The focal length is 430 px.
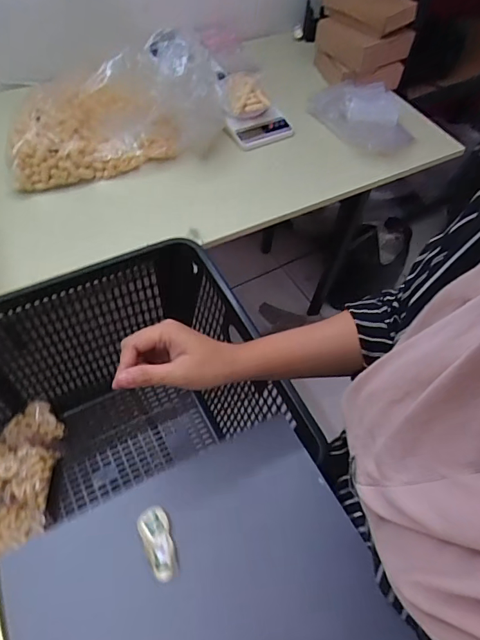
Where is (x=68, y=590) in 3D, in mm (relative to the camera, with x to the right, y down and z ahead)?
(-139, 220, 352)

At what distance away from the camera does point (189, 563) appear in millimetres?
371

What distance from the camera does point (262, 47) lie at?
1145 millimetres

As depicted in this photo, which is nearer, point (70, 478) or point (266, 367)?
point (266, 367)

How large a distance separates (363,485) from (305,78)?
99.3 cm

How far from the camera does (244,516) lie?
399mm

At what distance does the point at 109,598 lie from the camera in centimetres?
35.2

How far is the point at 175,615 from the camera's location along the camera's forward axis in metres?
0.348

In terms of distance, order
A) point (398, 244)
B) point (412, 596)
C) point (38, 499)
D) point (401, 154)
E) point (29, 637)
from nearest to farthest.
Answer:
point (412, 596), point (29, 637), point (38, 499), point (401, 154), point (398, 244)

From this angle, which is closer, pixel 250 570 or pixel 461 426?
pixel 461 426

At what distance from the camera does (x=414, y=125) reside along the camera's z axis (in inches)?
37.70

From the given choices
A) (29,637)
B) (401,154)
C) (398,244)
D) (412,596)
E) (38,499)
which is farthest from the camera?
(398,244)

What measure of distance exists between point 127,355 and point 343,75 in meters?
0.952

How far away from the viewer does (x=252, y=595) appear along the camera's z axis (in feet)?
1.186

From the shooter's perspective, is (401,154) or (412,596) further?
(401,154)

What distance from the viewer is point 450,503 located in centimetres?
23.1

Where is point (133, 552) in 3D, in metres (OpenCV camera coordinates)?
(-0.091, 0.200, 0.372)

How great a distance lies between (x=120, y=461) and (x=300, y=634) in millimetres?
541

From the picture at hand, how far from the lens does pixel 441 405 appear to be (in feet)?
0.796

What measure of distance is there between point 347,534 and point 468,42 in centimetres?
139.7

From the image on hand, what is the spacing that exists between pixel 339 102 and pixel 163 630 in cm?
100.9

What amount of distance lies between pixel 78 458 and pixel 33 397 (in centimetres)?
14.0

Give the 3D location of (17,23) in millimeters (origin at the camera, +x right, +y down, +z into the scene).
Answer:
(-475, -633, 925)
